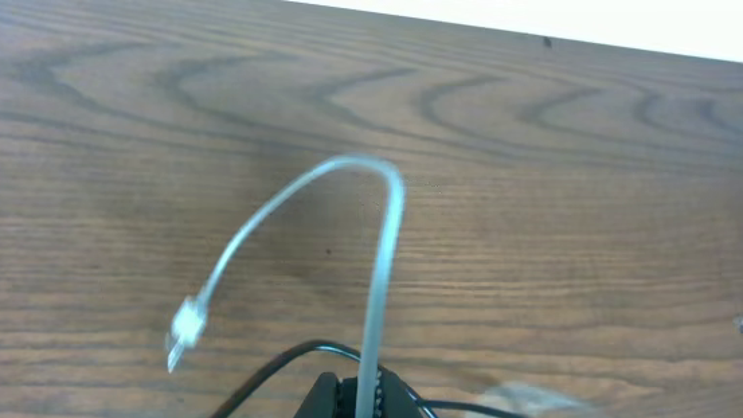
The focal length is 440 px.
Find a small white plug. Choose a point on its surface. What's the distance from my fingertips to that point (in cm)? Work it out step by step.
Where the fingertips would meet: pixel (354, 396), depth ~ 9.5 cm
Small white plug: pixel (190, 317), depth ~ 26.5 cm
Forward = object depth - fingertip depth = 26.5 - 9.5 = 17.0 cm
Right of the fingertips ~ -10.2 cm
Down from the fingertips ~ 1.2 cm
Straight-line distance = sqrt(forward**2 + right**2 + down**2) = sqrt(17.0**2 + (-10.2)**2 + 1.2**2) = 19.9 cm
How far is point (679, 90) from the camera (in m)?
0.469
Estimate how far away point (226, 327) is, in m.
0.268
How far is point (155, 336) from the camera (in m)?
0.256
